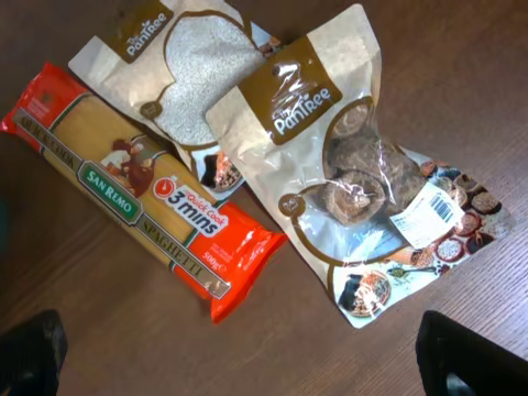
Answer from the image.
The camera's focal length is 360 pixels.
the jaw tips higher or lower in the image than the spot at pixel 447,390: higher
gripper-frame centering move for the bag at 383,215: right 117 millimeters, then down 66 millimeters
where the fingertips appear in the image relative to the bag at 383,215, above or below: below
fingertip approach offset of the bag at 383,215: 195 millimeters
